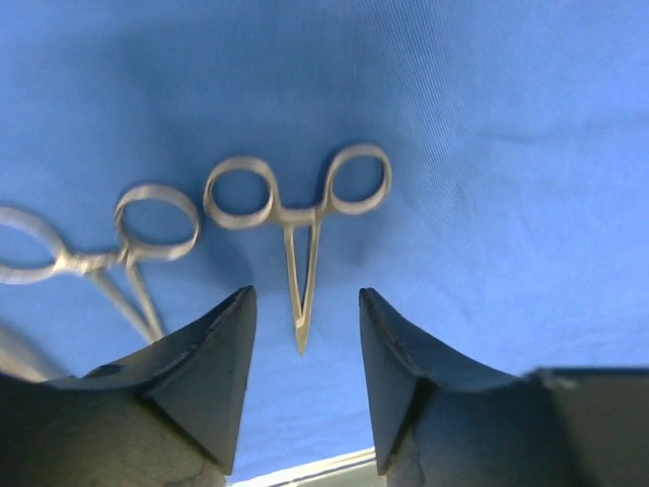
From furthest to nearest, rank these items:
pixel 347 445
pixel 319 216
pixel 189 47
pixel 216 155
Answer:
pixel 347 445 → pixel 319 216 → pixel 216 155 → pixel 189 47

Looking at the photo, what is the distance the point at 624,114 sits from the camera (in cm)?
13.3

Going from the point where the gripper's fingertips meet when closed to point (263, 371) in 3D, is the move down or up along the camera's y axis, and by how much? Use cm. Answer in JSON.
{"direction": "down", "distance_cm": 4.9}

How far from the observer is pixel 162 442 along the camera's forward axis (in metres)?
0.065

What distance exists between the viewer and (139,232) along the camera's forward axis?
122mm

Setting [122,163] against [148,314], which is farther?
[148,314]

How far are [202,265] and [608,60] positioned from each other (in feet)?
0.466

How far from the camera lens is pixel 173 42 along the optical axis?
85mm

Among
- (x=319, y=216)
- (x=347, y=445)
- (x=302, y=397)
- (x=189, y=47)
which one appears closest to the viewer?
(x=189, y=47)

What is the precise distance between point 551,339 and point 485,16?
10.11 inches

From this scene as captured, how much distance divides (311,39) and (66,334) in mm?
138

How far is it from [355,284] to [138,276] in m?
0.085

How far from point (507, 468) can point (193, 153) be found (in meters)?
0.097

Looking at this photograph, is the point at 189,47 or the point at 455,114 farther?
the point at 455,114

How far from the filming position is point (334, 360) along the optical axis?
0.732 ft

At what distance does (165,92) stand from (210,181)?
27 millimetres

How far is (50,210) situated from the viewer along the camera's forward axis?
108 mm

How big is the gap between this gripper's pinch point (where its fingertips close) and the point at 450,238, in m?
0.063

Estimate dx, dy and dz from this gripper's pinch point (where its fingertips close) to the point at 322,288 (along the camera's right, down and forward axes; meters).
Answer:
(0.005, 0.000, 0.019)

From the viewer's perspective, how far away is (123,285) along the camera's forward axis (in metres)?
0.138

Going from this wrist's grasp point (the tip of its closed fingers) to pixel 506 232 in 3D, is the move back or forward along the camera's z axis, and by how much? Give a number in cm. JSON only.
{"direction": "forward", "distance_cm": 2.1}

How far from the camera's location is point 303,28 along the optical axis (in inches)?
3.50

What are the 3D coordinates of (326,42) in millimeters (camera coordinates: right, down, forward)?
(1, -48, 93)

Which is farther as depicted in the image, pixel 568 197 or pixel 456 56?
pixel 568 197

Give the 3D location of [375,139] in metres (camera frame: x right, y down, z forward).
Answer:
(0.016, -0.032, 0.117)

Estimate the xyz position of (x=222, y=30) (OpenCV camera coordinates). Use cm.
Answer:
(-2.2, -4.7, 8.5)

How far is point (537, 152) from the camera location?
0.453 ft
